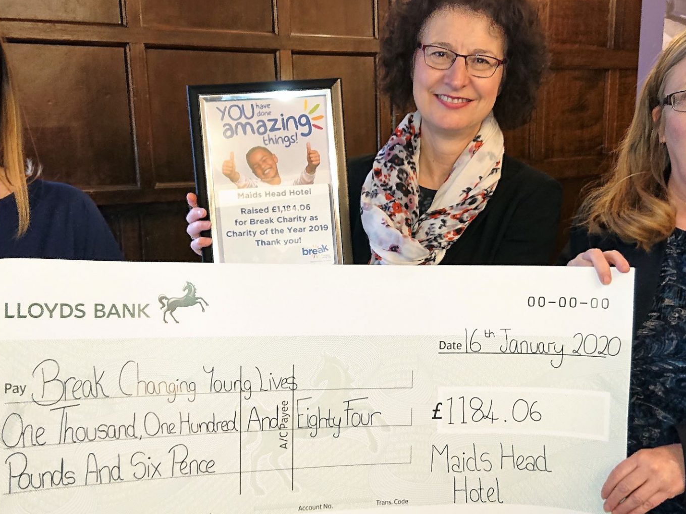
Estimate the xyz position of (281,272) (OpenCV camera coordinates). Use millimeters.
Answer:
(-100, 26, 1206)

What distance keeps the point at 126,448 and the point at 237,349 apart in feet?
0.76

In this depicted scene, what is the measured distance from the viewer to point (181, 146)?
9.44ft

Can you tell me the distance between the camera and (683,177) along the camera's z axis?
1.33 metres

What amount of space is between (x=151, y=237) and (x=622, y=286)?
6.75 ft

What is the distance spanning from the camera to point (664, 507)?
1270 millimetres

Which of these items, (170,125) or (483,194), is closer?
(483,194)

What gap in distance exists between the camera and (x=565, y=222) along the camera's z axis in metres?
4.17

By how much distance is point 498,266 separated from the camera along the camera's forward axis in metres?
1.28

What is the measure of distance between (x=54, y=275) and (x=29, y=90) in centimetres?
168

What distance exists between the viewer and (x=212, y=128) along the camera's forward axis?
5.33 ft

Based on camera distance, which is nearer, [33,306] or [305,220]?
[33,306]

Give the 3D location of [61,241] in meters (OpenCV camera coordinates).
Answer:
(-0.52, -0.03, 1.38)

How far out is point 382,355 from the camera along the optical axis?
1231 millimetres

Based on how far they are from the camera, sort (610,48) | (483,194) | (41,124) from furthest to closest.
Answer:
(610,48) → (41,124) → (483,194)

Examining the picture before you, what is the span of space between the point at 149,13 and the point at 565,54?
2.17m

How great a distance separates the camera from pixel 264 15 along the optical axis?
297 cm

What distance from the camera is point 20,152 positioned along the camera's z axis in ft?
4.66

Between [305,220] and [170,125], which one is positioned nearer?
[305,220]

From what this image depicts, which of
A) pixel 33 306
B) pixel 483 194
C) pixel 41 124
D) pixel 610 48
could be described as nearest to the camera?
pixel 33 306

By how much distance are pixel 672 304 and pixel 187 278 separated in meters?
0.83

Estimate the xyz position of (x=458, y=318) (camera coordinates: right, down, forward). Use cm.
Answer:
(20, 10, 124)

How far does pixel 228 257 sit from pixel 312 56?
176 cm
